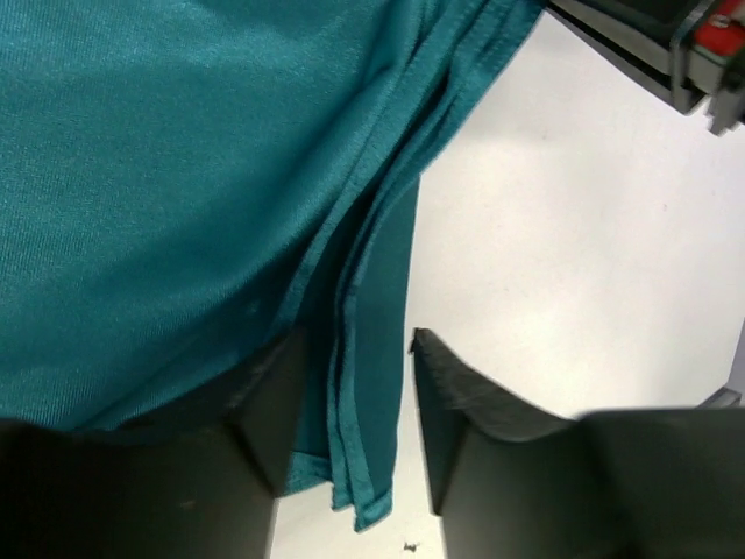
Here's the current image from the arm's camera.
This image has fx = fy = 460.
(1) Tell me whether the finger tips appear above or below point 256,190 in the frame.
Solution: below
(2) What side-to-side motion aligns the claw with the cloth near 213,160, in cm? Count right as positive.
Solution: -4.0
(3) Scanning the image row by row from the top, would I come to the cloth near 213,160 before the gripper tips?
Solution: yes
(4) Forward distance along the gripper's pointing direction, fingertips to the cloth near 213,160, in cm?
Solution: 2.7
